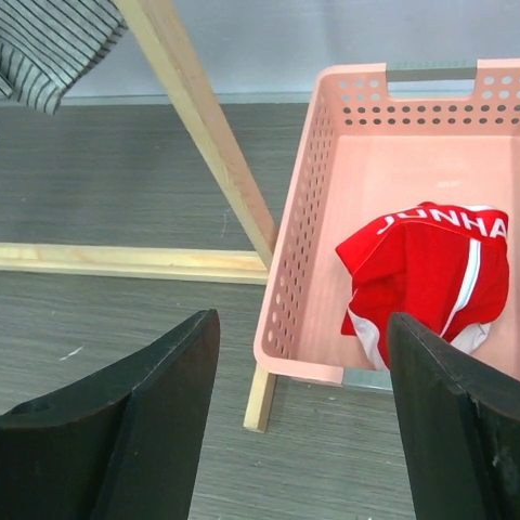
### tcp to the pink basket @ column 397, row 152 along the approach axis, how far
Around 0.316 metres.

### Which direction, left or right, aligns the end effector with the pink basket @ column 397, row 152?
Right.

